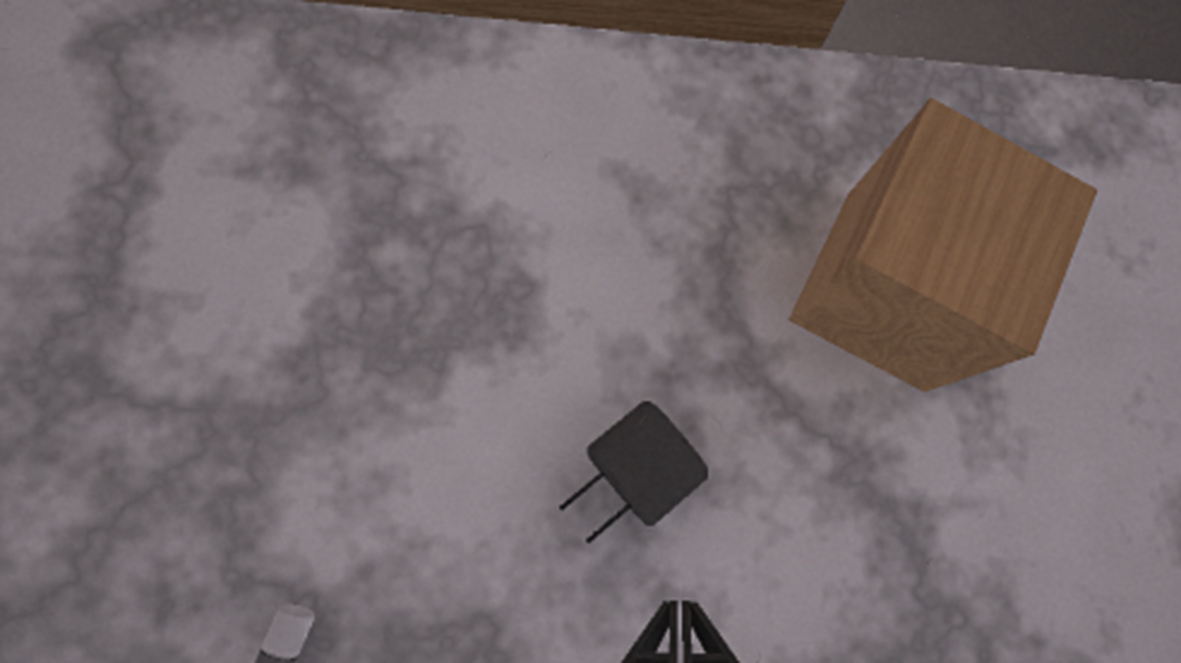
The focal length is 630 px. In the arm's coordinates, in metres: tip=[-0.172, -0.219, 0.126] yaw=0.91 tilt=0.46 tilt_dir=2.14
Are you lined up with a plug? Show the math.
Plug: pixel (644, 464)
Going straight down, the gripper lands at: (645, 577)
Error right in the image: about -0.003 m
Error up in the image: about 0.035 m
Image right, in the arm's axes = (cos(yaw), sin(yaw)) = (cos(0.91), sin(0.91)) = (0.614, 0.790)
Image up, in the arm's axes = (-sin(yaw), cos(yaw)) = (-0.790, 0.614)
Move = error right * image right + error up * image up = -0.003 * (0.614, 0.790) + 0.035 * (-0.790, 0.614) = (-0.029, 0.019) m
Target = tip + move = (-0.172, -0.219) + (-0.029, 0.019) = (-0.201, -0.200) m
Length of the move = sqrt((-0.029)^2 + 0.019^2) = 0.035 m
Lined up (within 0.02 m)? 0.035 >= 0.02, so no
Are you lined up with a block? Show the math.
Block: pixel (946, 253)
Going straight down, the gripper lands at: (645, 577)
Error right in the image: about 0.075 m
Error up in the image: about 0.090 m
Image right, in the arm's axes = (cos(yaw), sin(yaw)) = (cos(0.91), sin(0.91)) = (0.614, 0.790)
Image up, in the arm's axes = (-sin(yaw), cos(yaw)) = (-0.790, 0.614)
Move = error right * image right + error up * image up = 0.075 * (0.614, 0.790) + 0.090 * (-0.790, 0.614) = (-0.025, 0.115) m
Target = tip + move = (-0.172, -0.219) + (-0.025, 0.115) = (-0.197, -0.104) m
Length of the move = sqrt((-0.025)^2 + 0.115^2) = 0.118 m
Lined up (within 0.02 m)? 0.118 >= 0.02, so no
